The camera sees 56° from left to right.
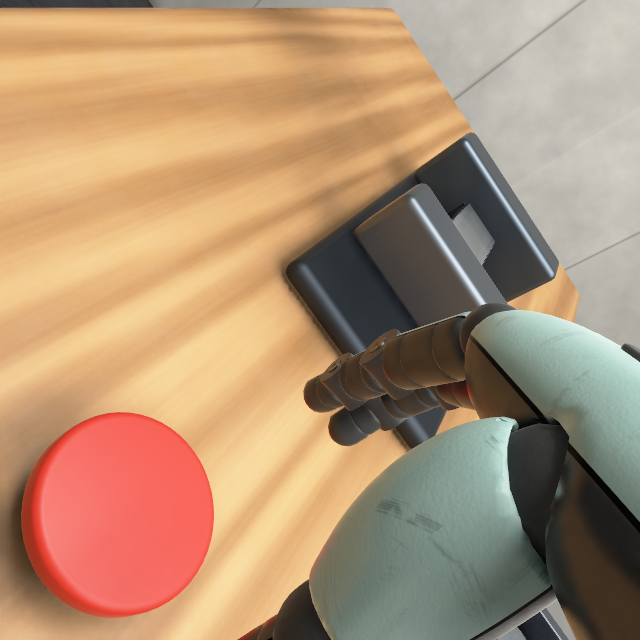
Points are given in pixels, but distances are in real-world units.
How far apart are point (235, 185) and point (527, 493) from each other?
429 millimetres

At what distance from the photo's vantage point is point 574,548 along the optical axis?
0.06 meters

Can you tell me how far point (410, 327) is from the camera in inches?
20.79

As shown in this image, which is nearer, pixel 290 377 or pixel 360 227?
pixel 290 377

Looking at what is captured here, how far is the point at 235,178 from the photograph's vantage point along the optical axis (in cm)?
47.6

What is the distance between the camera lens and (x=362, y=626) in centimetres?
7.7

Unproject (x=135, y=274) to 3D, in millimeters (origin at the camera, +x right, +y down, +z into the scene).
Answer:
(-111, -27, 363)

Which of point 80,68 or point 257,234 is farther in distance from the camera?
point 257,234

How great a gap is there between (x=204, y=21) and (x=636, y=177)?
144.3 centimetres

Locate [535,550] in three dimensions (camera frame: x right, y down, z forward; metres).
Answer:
(0.026, 0.028, 0.073)

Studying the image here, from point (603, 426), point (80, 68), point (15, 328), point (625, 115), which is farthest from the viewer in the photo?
point (625, 115)

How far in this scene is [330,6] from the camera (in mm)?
1772

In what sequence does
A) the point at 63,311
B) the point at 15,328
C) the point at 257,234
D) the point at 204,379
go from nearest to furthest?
the point at 15,328
the point at 63,311
the point at 204,379
the point at 257,234

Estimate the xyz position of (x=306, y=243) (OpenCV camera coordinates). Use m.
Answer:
(-0.011, -0.065, 0.508)

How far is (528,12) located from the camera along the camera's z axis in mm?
1565

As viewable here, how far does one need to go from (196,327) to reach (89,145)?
0.13m

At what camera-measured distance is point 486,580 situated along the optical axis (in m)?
0.07

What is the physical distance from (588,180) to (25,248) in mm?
1664

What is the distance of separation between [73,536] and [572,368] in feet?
0.71

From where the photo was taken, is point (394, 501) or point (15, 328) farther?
point (15, 328)

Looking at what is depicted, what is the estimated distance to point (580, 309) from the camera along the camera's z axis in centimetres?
183.2

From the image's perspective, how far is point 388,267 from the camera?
0.52 m

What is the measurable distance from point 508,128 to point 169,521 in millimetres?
1680
